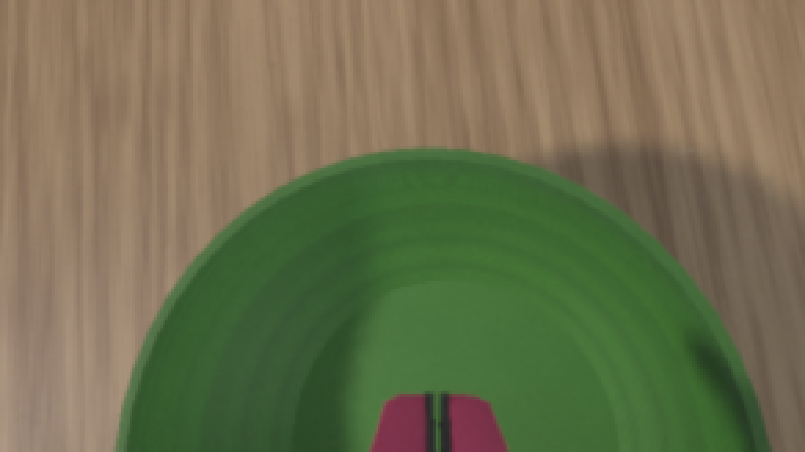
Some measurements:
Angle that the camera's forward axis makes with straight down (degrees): 15
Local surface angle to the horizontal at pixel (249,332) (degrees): 55
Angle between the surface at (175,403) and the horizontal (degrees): 75
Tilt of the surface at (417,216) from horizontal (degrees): 56
